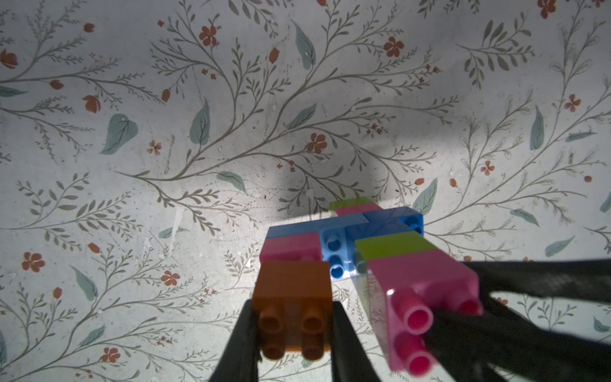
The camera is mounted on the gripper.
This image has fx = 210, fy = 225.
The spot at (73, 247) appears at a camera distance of 17.2 centimetres.
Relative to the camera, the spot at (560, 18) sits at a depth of 17.4 centimetres.
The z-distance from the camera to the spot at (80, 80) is 15.3 centimetres.
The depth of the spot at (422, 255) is 8.6 centimetres.
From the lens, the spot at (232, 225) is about 18.0 centimetres away.
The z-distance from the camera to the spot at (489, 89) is 17.9 centimetres.
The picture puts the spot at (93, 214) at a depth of 16.9 centimetres.
